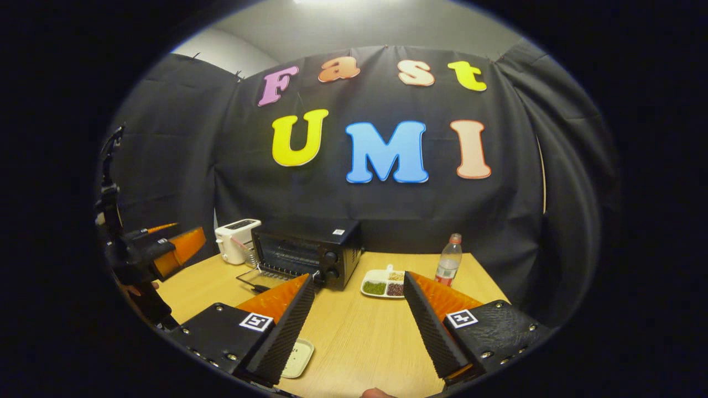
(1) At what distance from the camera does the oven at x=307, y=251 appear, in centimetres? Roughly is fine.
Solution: Around 62 cm.
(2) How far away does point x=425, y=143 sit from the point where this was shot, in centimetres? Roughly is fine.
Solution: Roughly 64 cm.
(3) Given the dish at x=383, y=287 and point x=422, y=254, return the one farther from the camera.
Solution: point x=422, y=254
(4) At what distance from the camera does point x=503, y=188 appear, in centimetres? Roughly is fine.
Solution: The depth is 58 cm.
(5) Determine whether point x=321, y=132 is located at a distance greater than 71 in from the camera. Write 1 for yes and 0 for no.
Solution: 0
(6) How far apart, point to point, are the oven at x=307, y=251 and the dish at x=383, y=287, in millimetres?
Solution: They're about 311 mm apart.
